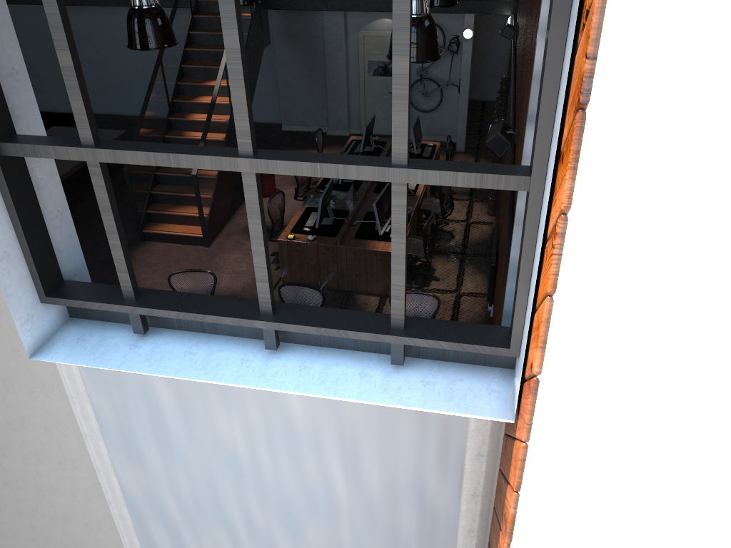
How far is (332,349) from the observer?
313cm

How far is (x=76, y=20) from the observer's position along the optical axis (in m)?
14.7

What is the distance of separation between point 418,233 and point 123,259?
7.83m

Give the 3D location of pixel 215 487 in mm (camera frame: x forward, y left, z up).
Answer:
(4366, 1036, -1474)

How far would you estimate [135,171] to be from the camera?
1004cm

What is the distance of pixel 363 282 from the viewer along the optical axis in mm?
8991

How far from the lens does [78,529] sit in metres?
5.03

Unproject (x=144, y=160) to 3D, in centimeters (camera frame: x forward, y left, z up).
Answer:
(262, 91, 47)

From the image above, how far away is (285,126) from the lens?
1467cm

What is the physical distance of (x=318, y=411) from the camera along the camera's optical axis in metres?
3.75

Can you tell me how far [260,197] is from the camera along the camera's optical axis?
2.67m

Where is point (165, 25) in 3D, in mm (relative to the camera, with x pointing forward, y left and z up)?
(5542, 1753, 2178)

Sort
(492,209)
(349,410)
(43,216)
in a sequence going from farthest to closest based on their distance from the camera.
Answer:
(492,209) > (349,410) > (43,216)

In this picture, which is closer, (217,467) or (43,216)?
(43,216)

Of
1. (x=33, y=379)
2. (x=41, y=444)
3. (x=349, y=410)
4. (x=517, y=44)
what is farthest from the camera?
(x=517, y=44)

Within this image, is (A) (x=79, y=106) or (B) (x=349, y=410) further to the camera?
(B) (x=349, y=410)

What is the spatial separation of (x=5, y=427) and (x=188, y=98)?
7.76m

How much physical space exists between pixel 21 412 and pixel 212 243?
20.2ft

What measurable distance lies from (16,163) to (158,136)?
8.22m

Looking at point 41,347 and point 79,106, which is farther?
point 41,347

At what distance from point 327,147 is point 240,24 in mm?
11624

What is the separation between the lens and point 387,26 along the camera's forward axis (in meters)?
13.0

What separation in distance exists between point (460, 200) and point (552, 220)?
9572 mm
